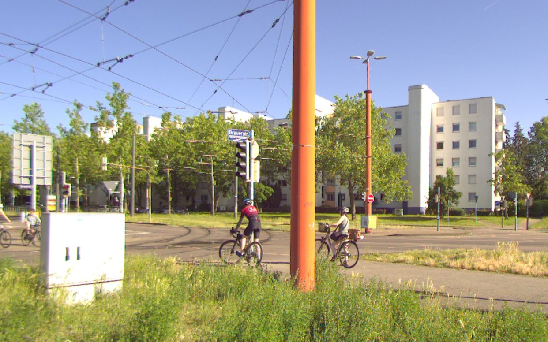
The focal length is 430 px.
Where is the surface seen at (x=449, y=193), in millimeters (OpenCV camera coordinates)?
(23933, 2907, 56603)

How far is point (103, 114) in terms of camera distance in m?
46.6

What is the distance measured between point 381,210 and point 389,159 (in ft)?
59.3

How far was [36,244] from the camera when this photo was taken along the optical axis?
7.07 meters

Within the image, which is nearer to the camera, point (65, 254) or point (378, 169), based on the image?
point (65, 254)

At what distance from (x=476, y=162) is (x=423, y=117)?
1111cm

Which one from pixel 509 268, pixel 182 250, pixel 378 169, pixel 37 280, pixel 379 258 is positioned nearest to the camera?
pixel 37 280

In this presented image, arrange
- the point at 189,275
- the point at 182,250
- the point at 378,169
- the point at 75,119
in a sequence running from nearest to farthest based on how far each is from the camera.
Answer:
the point at 189,275
the point at 182,250
the point at 75,119
the point at 378,169

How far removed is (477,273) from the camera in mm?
9655

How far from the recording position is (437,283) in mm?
8375

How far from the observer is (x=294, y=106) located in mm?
7769

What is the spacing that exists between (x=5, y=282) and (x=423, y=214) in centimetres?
5894

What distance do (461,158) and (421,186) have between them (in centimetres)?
817

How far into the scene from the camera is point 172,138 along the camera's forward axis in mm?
62013

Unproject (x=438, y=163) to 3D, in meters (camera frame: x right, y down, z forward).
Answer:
(27.69, -1.22, 70.45)

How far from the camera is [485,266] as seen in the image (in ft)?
35.0

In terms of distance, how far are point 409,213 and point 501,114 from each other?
25677 mm

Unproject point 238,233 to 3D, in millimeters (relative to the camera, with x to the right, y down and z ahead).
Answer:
(-954, 1708, 12325)

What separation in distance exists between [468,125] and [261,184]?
35684 millimetres

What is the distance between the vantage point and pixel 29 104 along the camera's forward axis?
2374 inches

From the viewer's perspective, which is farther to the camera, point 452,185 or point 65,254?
point 452,185

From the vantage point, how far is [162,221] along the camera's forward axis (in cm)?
4021

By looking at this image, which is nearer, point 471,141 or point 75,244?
point 75,244
